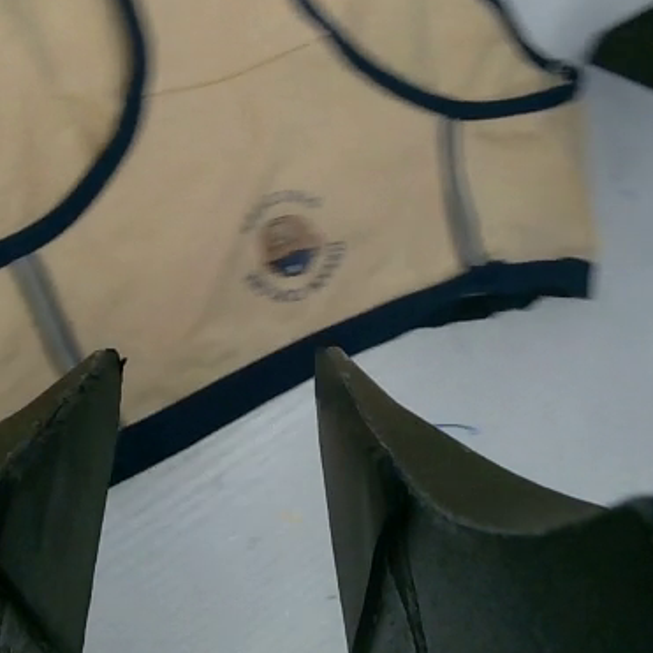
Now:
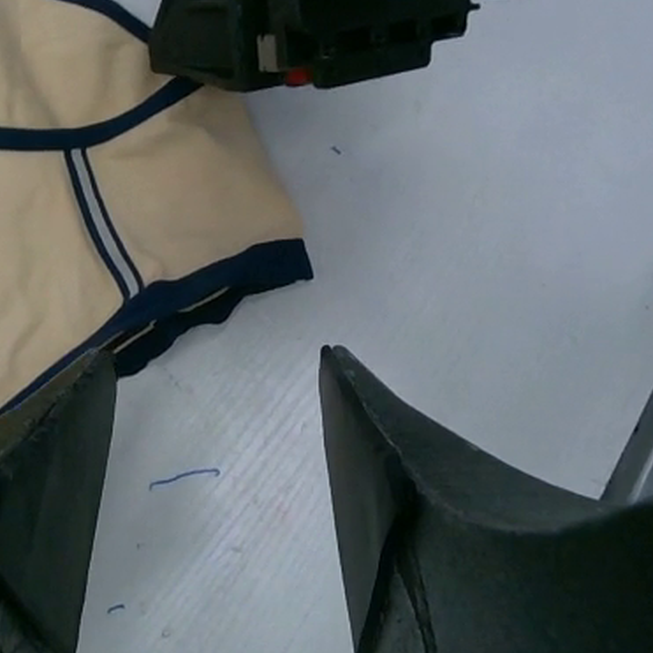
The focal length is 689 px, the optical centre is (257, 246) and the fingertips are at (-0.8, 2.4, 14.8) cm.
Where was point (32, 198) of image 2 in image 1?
[411, 149]
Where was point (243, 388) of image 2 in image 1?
[517, 370]
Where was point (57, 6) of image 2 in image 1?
out of view
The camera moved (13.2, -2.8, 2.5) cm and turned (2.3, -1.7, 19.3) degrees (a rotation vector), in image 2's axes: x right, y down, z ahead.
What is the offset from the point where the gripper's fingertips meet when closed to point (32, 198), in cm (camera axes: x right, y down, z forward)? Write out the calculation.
Match in image 1: (411, 149)
Lens distortion: small
Without the rotation = (411, 149) rotated by (-2.3, 1.7, -19.3) degrees = (395, 127)
Shift in x = 395 - 32 = 363 px
Pixels from centre = 395 - 257 = 138 px
Depth = (focal length * move right - pixels from centre * move ahead) / shift = (689 * 13.2 - 138 * 2.5) / 363 = (9094.8 - 345) / 363 = 8749.8 / 363 = 24.1 cm
Right of the camera = (x - centre x) * depth / focal length = (32 - 257) * 24.1 / 689 = -7.9 cm
Down from the camera = (y - centre y) * depth / focal length = (198 - 246) * 24.1 / 689 = -1.7 cm
Offset = (right, down, depth) - fingertips = (-7.9, -1.7, 24.1) - (-0.8, 2.4, 14.8) = (-7.1, -4.1, 9.3) cm
Between the fingers? no
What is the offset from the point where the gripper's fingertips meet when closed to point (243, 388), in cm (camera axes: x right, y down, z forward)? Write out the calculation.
Match in image 1: (517, 370)
Lens distortion: small
Without the rotation = (517, 370) rotated by (-2.3, 1.7, -19.3) degrees = (573, 302)
Shift in x = 573 - 243 = 330 px
Pixels from centre = 573 - 257 = 316 px
Depth = (focal length * move right - pixels from centre * move ahead) / shift = (689 * 13.2 - 316 * 2.5) / 330 = (9094.8 - 790) / 330 = 8304.8 / 330 = 25.2 cm
Right of the camera = (x - centre x) * depth / focal length = (243 - 257) * 25.2 / 689 = -0.5 cm
Down from the camera = (y - centre y) * depth / focal length = (388 - 246) * 25.2 / 689 = 5.2 cm
Offset = (right, down, depth) - fingertips = (-0.5, 5.2, 25.2) - (-0.8, 2.4, 14.8) = (0.3, 2.8, 10.4) cm
Between the fingers? no
